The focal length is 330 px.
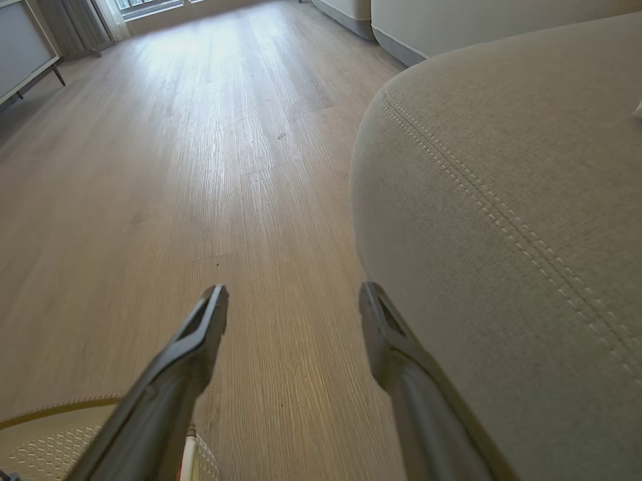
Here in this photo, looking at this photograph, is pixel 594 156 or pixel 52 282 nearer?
pixel 594 156

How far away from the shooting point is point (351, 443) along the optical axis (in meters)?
0.42

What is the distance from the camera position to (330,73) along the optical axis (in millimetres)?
1326

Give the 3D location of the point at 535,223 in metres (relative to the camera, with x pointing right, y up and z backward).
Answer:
(0.113, 0.009, -0.185)

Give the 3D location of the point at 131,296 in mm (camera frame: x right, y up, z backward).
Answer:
(-381, -114, -632)

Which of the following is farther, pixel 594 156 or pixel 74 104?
pixel 74 104

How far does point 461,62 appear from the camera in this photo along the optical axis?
311 millimetres

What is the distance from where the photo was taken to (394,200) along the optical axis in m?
0.30

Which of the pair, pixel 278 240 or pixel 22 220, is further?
pixel 22 220

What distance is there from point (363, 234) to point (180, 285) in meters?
0.41

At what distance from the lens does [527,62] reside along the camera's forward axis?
27.6 centimetres

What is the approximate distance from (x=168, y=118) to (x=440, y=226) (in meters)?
1.30

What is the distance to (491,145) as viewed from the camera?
0.23m

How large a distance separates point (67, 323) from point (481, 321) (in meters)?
0.73

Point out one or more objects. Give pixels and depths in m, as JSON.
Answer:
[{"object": "seat", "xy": [532, 201], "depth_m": 0.191}]

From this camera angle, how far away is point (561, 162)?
0.641 feet

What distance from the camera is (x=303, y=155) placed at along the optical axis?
0.91m

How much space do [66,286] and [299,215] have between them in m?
0.54
